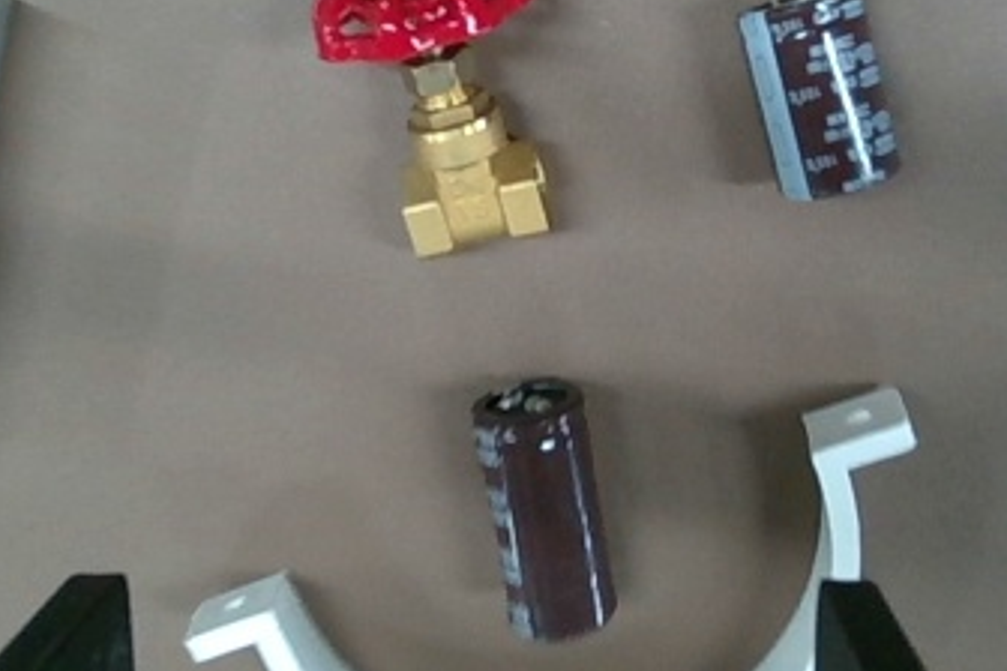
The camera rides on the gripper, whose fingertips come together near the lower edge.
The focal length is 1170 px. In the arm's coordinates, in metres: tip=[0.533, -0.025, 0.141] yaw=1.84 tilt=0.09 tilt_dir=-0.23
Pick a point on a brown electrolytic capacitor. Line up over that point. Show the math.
Brown electrolytic capacitor: at (531, 432)
Going straight down, the gripper lands at: (531, 343)
Error right in the image ~ 0.001 m
Error up in the image ~ -0.017 m
Image right, in the arm's axes = (cos(yaw), sin(yaw)) = (cos(1.84), sin(1.84)) = (-0.266, 0.964)
Image up, in the arm's axes = (-sin(yaw), cos(yaw)) = (-0.964, -0.266)
Move = error right * image right + error up * image up = 0.001 * (-0.266, 0.964) + (-0.017) * (-0.964, -0.266) = (0.016, 0.005) m
New position = tip + move = (0.533, -0.025) + (0.016, 0.005) = (0.549, -0.020) m
Distance to move = sqrt(0.016**2 + 0.005**2) = 0.017 m
Lined up before the move (within 0.02 m)? 0.017 < 0.02, so yes
